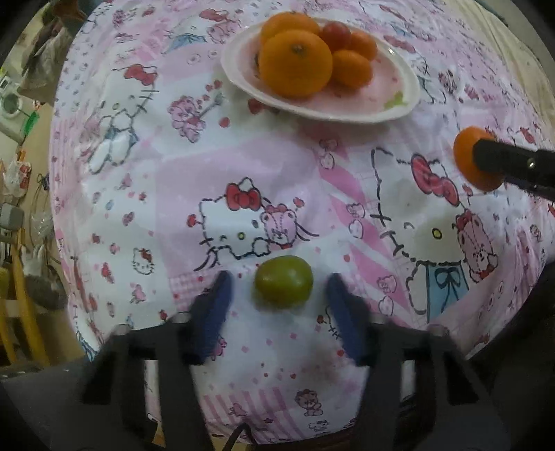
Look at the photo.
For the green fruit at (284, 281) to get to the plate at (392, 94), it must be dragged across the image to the right.
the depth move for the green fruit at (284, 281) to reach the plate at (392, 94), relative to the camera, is farther
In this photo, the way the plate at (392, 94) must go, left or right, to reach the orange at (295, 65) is left.
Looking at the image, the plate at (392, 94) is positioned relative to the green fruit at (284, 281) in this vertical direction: up.
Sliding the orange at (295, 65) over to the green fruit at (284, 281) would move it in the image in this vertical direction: down.
